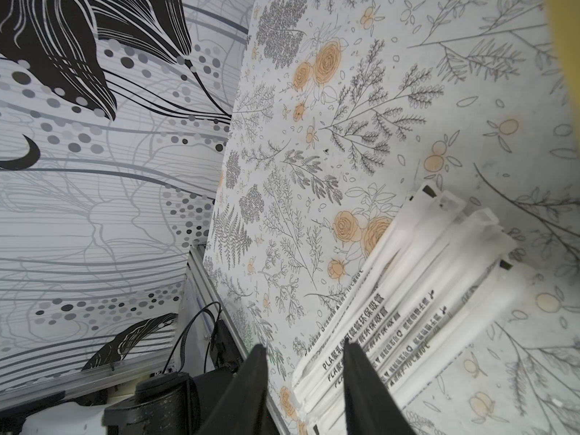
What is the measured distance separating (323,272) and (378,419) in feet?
0.602

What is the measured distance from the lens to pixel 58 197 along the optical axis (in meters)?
0.427

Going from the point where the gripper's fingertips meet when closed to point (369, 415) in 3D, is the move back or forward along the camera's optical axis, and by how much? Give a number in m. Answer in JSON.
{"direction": "back", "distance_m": 0.034}

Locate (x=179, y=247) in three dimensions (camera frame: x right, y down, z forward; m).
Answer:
(-0.250, 0.063, 0.575)

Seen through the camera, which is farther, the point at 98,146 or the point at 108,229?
the point at 108,229

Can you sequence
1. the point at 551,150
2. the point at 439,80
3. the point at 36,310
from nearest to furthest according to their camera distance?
the point at 551,150, the point at 439,80, the point at 36,310

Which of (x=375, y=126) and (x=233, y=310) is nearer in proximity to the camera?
(x=375, y=126)

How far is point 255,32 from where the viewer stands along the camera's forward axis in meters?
0.378

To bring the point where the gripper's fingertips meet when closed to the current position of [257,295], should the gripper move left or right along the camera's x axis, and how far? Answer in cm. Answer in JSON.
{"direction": "left", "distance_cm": 5.1}

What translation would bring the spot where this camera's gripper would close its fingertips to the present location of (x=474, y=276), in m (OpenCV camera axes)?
(0.102, -0.018, 0.042)

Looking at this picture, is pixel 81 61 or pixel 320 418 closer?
pixel 320 418

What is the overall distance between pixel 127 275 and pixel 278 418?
1.396 feet

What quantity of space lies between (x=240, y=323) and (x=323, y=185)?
9.71 inches

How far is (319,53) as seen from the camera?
260 mm

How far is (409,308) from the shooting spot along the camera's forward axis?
166 mm

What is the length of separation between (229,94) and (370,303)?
0.466 metres

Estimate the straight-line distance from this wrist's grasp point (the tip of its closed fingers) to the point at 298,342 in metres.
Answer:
0.189

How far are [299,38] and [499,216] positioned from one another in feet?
0.901

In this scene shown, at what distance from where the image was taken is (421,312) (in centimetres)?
15.9

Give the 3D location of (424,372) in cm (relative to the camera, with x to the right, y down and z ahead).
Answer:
(9.1, 9.8, 15.9)

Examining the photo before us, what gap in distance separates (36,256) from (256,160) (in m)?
0.413

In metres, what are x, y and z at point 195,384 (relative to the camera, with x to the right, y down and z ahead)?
(-0.119, 0.198, 0.319)

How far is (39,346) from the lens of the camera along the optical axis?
498mm

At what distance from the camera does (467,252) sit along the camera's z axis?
0.458ft

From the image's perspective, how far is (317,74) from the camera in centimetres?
26.2

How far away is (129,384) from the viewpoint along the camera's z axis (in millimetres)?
603

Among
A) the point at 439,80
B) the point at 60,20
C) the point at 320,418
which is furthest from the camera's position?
the point at 60,20
